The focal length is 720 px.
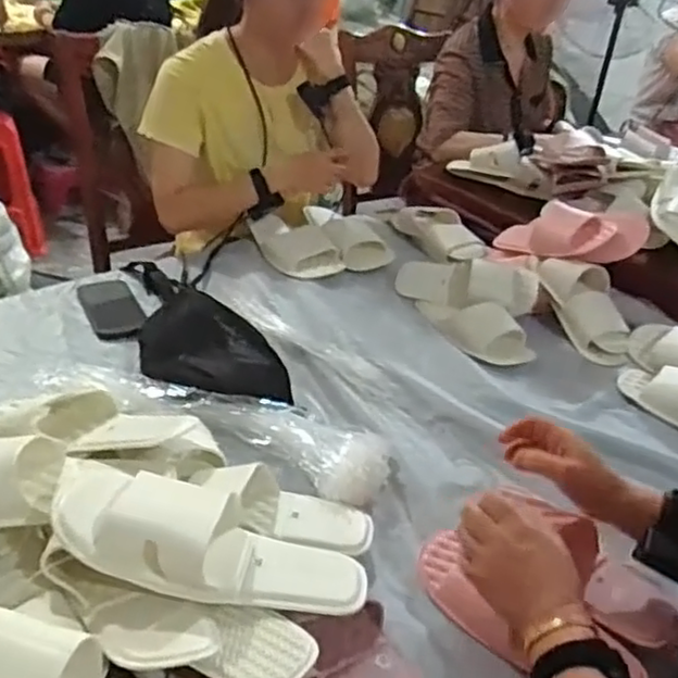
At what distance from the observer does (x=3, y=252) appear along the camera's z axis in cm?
124.9

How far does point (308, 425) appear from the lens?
805 millimetres

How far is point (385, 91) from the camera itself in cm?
198.1

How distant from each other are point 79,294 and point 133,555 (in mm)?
593

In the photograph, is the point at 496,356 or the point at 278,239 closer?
the point at 496,356

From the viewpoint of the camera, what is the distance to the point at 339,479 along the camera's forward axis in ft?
2.520

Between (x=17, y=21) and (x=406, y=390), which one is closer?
(x=406, y=390)

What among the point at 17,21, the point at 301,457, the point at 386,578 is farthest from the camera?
the point at 17,21

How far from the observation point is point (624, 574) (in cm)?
72.2

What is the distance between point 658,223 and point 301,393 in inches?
26.50

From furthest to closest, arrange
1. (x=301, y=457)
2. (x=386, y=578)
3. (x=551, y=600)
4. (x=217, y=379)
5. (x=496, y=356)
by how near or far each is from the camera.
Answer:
(x=496, y=356), (x=217, y=379), (x=301, y=457), (x=386, y=578), (x=551, y=600)

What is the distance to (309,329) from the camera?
3.448 ft

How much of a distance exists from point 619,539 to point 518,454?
142mm

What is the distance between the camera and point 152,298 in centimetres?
110.6

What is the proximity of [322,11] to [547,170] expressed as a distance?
476 mm

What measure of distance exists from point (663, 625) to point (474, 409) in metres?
0.354

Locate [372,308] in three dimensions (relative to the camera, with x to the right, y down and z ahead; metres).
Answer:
(0.052, -0.049, 1.136)

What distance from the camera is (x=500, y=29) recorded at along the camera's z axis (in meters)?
1.533

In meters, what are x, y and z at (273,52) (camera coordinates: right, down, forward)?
(-0.111, -0.485, 1.221)

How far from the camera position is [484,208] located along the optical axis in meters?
1.369

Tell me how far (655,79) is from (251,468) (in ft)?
6.127

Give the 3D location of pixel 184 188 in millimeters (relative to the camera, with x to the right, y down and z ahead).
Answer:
(-264, -256, 1228)
